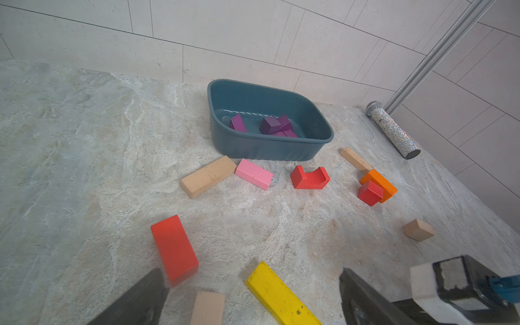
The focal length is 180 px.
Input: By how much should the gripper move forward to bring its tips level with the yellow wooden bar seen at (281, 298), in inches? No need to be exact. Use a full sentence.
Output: The forward offset of the yellow wooden bar seen at (281, 298) from the gripper's fingertips along the gripper's axis is 2 in.
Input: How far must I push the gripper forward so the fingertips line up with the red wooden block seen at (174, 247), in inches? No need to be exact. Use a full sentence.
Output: The approach-axis offset between the TCP and the red wooden block seen at (174, 247) is 3 in.
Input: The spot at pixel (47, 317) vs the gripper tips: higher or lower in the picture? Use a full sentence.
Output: The spot at pixel (47, 317) is lower in the picture.
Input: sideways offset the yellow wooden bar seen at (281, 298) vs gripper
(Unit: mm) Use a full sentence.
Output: The lateral offset of the yellow wooden bar seen at (281, 298) from the gripper fingertips is 30 mm to the right.
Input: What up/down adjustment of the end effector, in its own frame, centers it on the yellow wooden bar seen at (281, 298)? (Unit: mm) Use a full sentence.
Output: The gripper's vertical error to the yellow wooden bar seen at (281, 298), expressed in its own frame, is 130 mm down.
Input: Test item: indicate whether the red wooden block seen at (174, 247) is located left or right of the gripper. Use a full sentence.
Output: From the hand's current position, the red wooden block seen at (174, 247) is to the left.
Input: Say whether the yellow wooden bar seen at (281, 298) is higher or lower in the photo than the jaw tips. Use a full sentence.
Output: In the photo, the yellow wooden bar seen at (281, 298) appears lower than the jaw tips.
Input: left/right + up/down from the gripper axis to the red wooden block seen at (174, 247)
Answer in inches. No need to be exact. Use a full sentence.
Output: Aligning the claw with the red wooden block seen at (174, 247) in the gripper's frame takes 3 in to the left and 3 in down.
